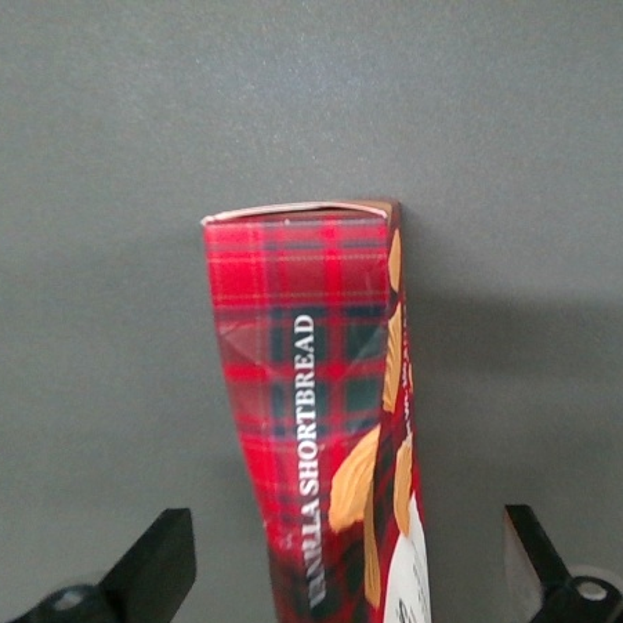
Can you tell me the distance from the gripper's fingers to the red cookie box at pixel <312, 413>? Tell me briefly. About 6.7 cm straight-line.
